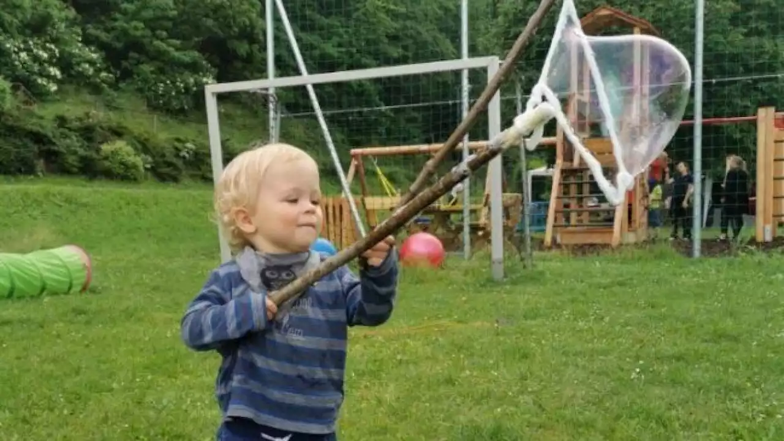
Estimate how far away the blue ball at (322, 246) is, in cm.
918.8
